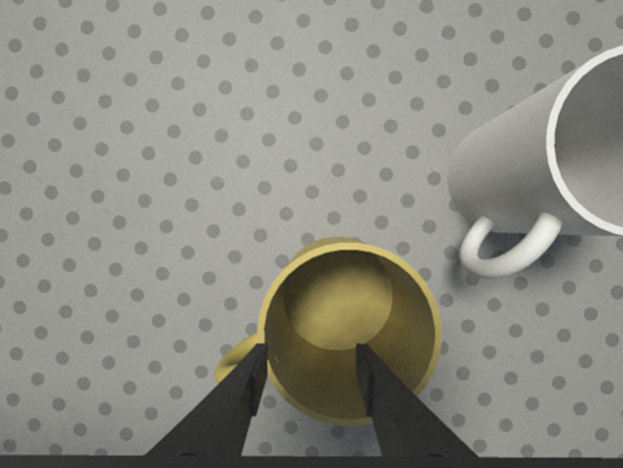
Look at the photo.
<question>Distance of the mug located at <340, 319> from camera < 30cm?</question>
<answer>yep</answer>
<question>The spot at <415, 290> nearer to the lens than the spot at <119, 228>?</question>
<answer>yep</answer>
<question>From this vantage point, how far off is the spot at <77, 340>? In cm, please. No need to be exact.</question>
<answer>The depth of the spot at <77, 340> is 25cm.</answer>
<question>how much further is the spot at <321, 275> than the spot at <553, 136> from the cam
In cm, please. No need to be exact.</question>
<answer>The additional distance from the camera to the spot at <321, 275>, beyond the spot at <553, 136>, is 10cm.</answer>
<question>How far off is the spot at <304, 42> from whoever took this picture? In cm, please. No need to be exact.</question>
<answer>In camera coordinates, the spot at <304, 42> has a depth of 24cm.</answer>
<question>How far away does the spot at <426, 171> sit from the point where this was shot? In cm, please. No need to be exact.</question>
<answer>The camera is separated from the spot at <426, 171> by 24cm.</answer>
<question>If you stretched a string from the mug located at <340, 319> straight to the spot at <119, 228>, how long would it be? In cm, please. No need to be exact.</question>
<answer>The spot at <119, 228> lies at a distance from the mug located at <340, 319> of about 17cm.</answer>
